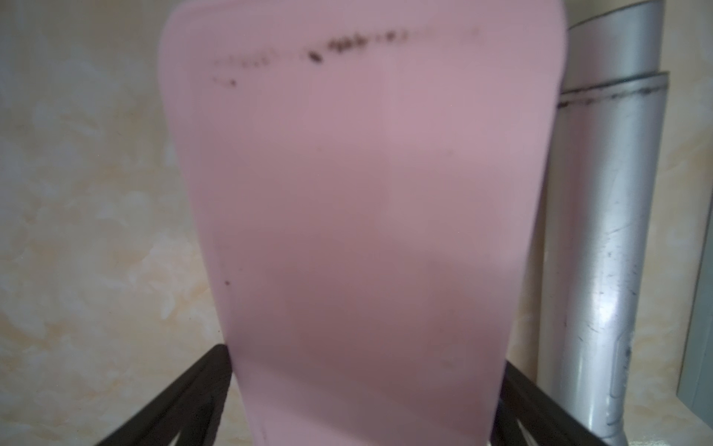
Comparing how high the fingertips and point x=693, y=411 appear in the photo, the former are higher.
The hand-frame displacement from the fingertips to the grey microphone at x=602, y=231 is 9.6cm right, 4.0cm up and 2.1cm forward.
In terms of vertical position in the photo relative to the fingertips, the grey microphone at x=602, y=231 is further up.
